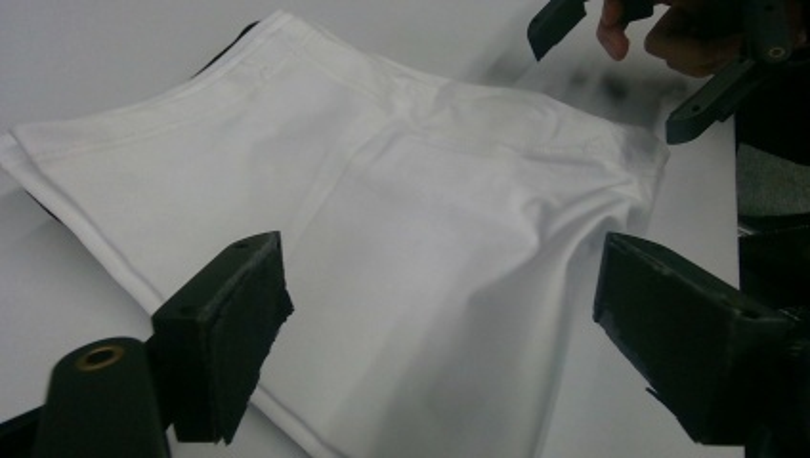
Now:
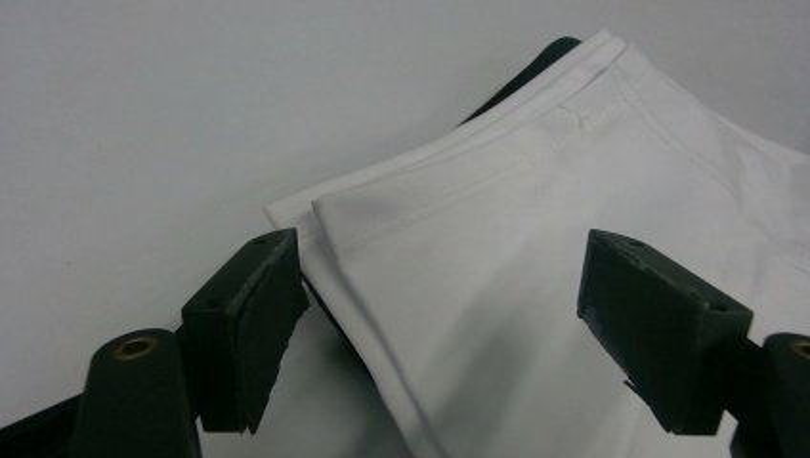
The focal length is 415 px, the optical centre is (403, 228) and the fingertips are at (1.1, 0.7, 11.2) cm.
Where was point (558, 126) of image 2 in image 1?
[244, 78]
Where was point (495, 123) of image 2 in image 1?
[199, 81]
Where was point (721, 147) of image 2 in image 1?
[376, 79]
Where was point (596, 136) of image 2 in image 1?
[276, 81]
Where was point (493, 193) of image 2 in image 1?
[194, 127]
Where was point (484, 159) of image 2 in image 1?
[186, 105]
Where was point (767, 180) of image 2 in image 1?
[416, 93]
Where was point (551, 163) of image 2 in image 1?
[242, 102]
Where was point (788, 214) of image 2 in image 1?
[428, 114]
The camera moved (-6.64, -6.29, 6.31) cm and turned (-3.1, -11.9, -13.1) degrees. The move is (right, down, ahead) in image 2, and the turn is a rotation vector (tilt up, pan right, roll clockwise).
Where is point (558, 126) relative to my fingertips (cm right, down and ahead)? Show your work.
Match in image 1: (244, 78)
Lens distortion: small
Corrected for the turn = (244, 78) rotated by (3.1, 11.9, 13.1) degrees = (373, 38)
Shift in x = 373 - 558 = -185 px
Pixels from centre = 373 - 403 = -30 px
Depth = (focal length * move right - pixels from centre * move ahead) / shift = (415 * (-6.64) - (-30) * 6.31) / (-185) = (-2755.6 - (-189.3)) / (-185) = -2566.3 / (-185) = 13.9 cm
Right of the camera = (x - centre x) * depth / focal length = (558 - 403) * 13.9 / 415 = 5.2 cm
Down from the camera = (y - centre y) * depth / focal length = (126 - 228) * 13.9 / 415 = -3.4 cm
Offset = (right, down, depth) - fingertips = (5.2, -3.4, 13.9) - (1.1, 0.7, 11.2) = (4.1, -4.1, 2.7) cm
Between the fingers? no
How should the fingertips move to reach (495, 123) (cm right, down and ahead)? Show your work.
Match in image 1: (199, 81)
Lens distortion: small
Corrected for the turn = (199, 81) rotated by (3.1, 11.9, 13.1) degrees = (332, 35)
Shift in x = 332 - 495 = -163 px
Pixels from centre = 332 - 403 = -71 px
Depth = (focal length * move right - pixels from centre * move ahead) / shift = (415 * (-6.64) - (-71) * 6.31) / (-163) = (-2755.6 - (-448.01)) / (-163) = -2307.59 / (-163) = 14.2 cm
Right of the camera = (x - centre x) * depth / focal length = (495 - 403) * 14.2 / 415 = 3.1 cm
Down from the camera = (y - centre y) * depth / focal length = (123 - 228) * 14.2 / 415 = -3.6 cm
Offset = (right, down, depth) - fingertips = (3.1, -3.6, 14.2) - (1.1, 0.7, 11.2) = (2.0, -4.3, 3.0) cm
Between the fingers? no
